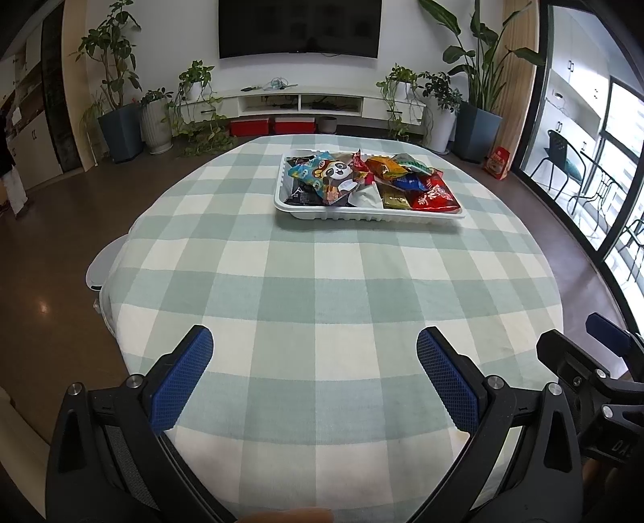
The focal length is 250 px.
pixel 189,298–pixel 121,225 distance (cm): 132.8
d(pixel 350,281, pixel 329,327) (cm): 6.1
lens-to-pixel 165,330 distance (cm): 21.5
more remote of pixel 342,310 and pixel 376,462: pixel 342,310
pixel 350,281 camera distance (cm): 26.8
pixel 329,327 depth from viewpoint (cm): 22.9
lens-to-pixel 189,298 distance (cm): 24.4
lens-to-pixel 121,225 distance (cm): 111.5
